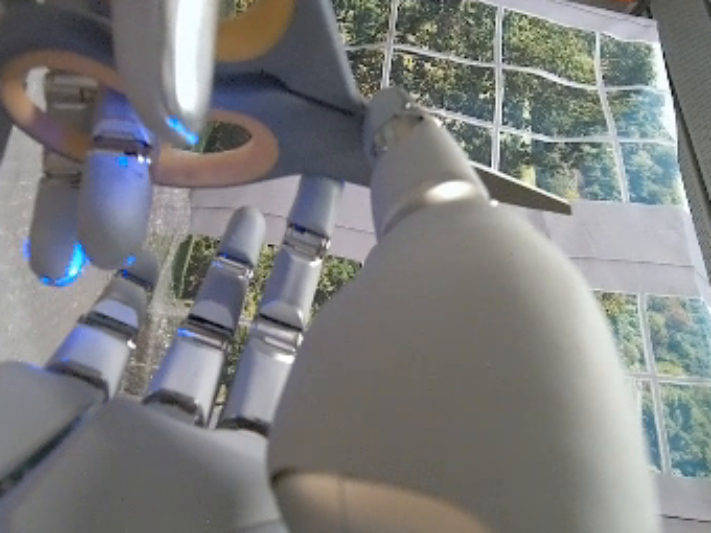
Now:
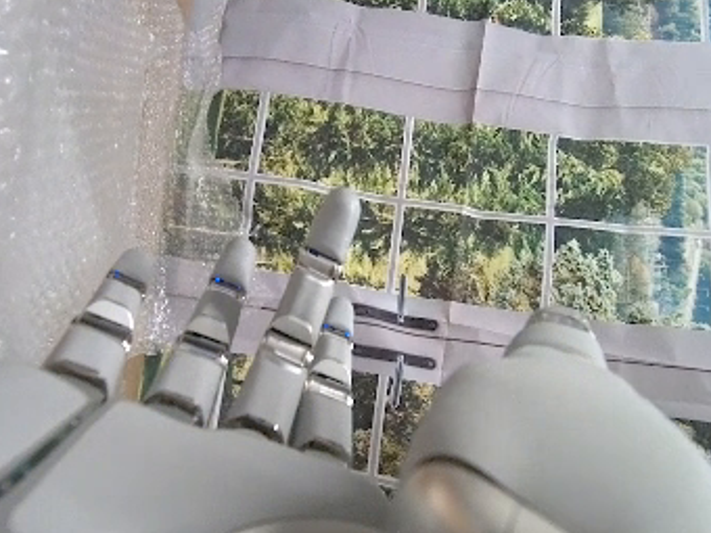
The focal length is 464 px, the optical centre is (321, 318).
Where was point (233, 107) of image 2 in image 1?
[200, 251]
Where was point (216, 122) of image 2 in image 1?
[183, 266]
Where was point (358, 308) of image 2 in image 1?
hidden
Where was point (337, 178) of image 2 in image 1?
hidden
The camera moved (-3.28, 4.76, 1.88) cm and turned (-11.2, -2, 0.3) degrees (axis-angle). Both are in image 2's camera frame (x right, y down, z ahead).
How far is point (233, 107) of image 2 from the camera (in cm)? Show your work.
In image 1: (200, 251)
Lens distortion: small, but non-square pixels can throw off triangulation
Estimated depth ≈ 62.8 cm
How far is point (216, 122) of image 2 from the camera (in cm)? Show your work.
In image 1: (183, 266)
Lens distortion: small, but non-square pixels can throw off triangulation
Estimated depth ≈ 62.2 cm
